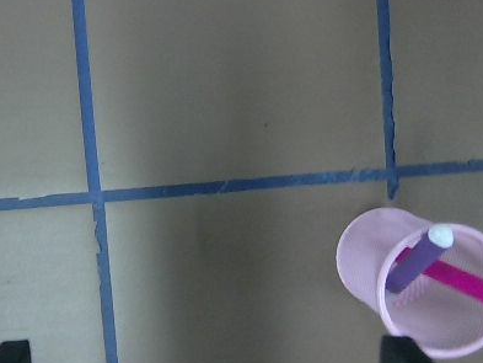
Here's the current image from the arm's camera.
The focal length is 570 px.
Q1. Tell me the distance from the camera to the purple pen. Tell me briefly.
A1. About 353 mm from the camera.

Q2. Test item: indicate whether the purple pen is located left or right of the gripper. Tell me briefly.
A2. right

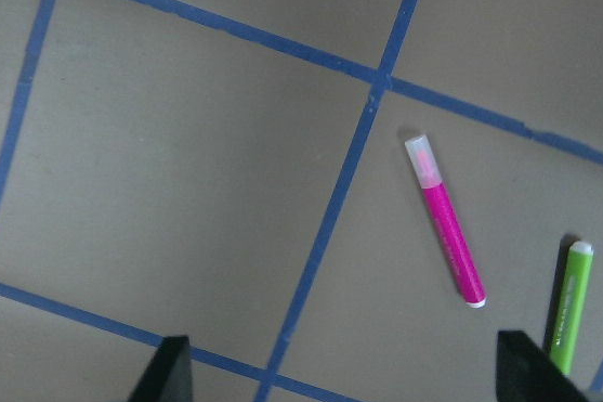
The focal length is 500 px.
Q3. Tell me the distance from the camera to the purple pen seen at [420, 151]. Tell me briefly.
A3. About 350 mm from the camera.

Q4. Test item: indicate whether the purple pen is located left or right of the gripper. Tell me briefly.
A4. right

